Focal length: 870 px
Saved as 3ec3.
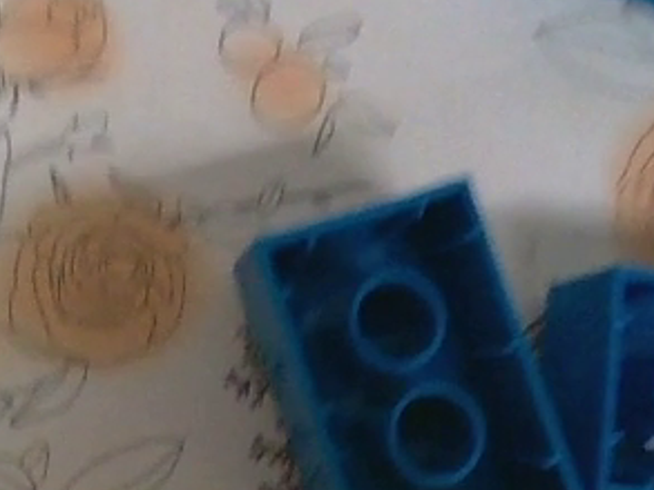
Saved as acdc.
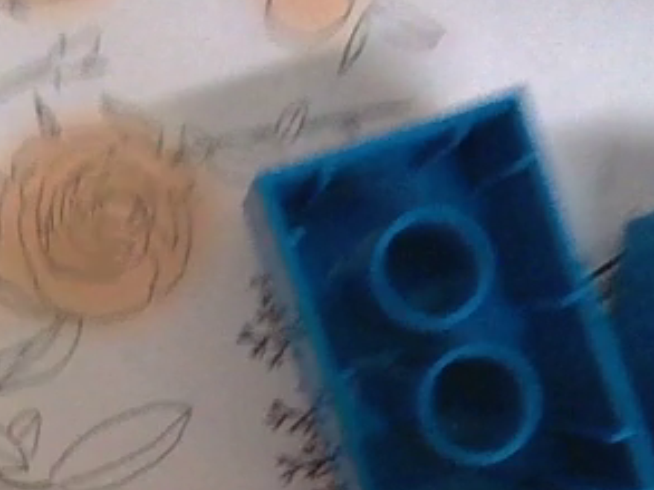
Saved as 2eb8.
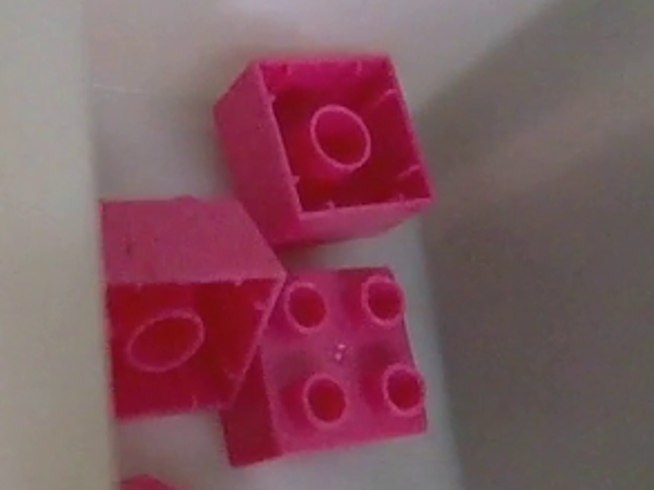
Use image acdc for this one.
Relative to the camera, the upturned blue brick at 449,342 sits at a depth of 10.1 centimeters.
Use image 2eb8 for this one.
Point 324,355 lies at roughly 15.3 centimeters from the camera.
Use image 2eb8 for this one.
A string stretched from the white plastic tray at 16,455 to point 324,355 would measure 8.9 centimeters.
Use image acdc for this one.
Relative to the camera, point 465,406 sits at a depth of 10.4 centimeters.
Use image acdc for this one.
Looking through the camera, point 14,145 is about 11.4 centimeters away.
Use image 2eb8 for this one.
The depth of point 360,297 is 15.6 centimeters.
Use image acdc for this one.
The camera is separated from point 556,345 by 10.4 centimeters.
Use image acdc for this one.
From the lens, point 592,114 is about 12.9 centimeters away.
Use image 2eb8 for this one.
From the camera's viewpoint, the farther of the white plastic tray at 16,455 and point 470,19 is point 470,19.
